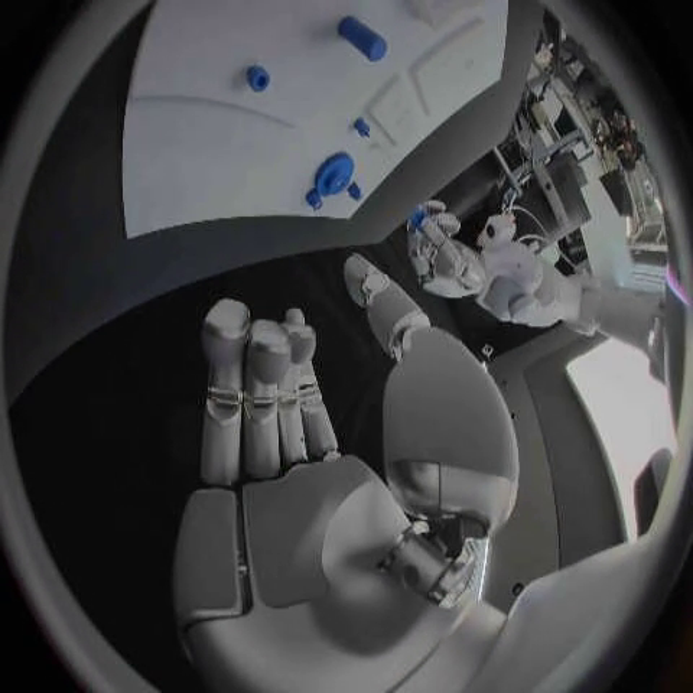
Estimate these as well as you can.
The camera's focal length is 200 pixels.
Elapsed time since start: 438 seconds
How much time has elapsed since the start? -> 438 seconds
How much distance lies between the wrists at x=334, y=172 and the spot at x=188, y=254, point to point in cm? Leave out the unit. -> 20.6
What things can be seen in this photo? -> There are robotic hands, a pale board or tray with several blue parts on it, a dark surface, and some cluttered equipment in the background.
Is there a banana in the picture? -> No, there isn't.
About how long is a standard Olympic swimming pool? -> A standard Olympic swimming pool is 50 metres long.
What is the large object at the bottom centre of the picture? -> It is a grey robotic hand with its palm facing the camera.
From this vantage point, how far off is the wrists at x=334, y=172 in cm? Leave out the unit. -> 21.7
